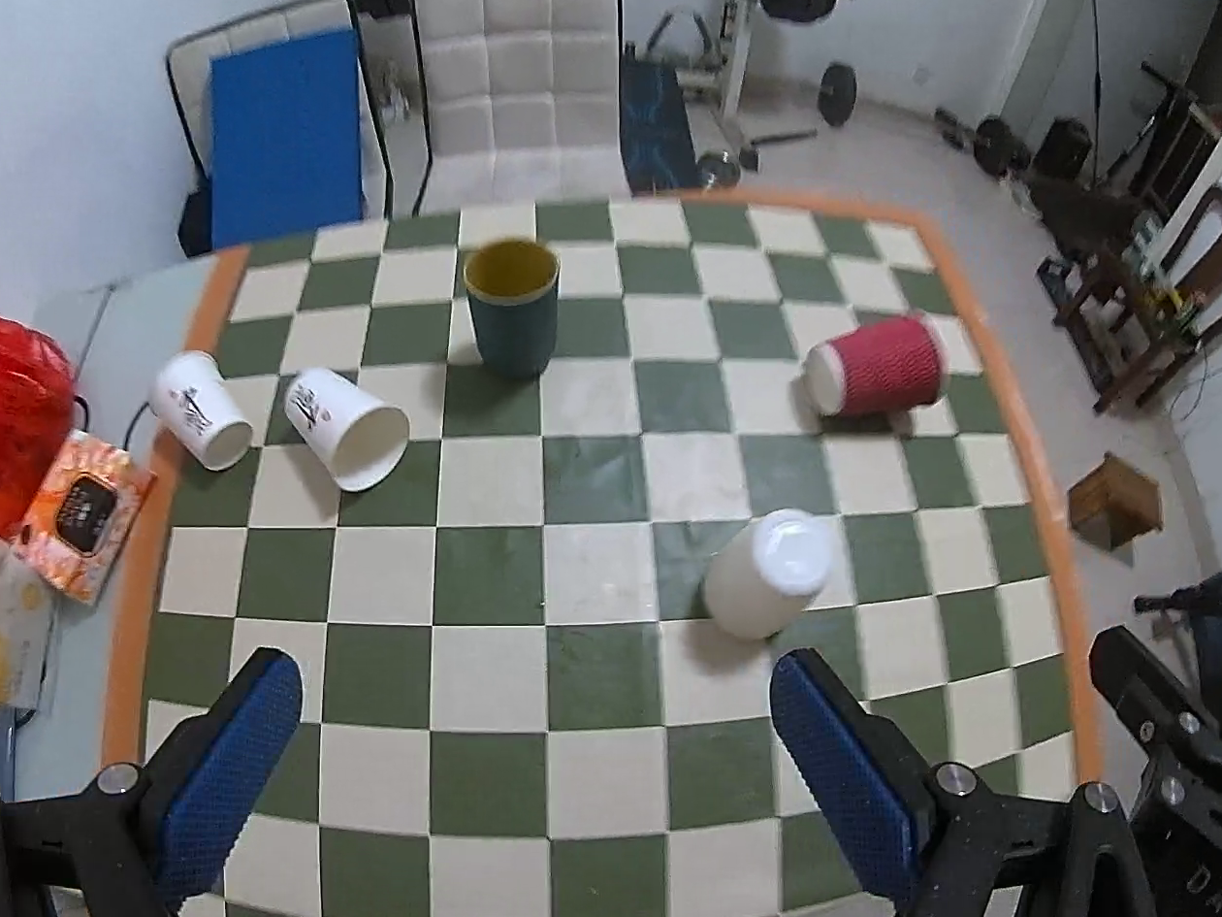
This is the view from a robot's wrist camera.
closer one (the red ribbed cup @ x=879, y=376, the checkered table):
The checkered table.
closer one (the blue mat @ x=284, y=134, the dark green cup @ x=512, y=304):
The dark green cup.
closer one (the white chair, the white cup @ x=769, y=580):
The white cup.
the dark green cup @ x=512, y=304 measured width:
0.066 m.
